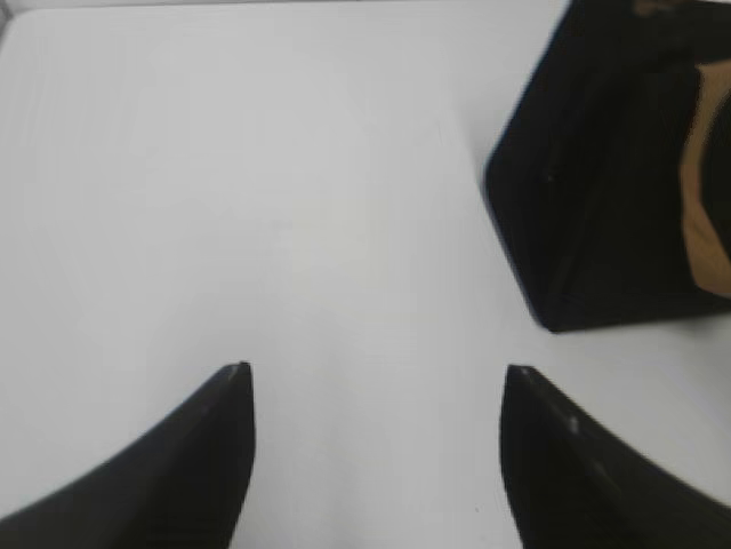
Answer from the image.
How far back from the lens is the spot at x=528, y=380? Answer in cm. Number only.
10.8
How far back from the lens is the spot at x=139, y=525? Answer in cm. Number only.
6.5
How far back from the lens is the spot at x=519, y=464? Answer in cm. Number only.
10.7
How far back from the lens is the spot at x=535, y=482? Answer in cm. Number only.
9.9
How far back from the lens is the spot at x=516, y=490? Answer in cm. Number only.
10.8
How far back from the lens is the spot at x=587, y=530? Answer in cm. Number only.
7.7
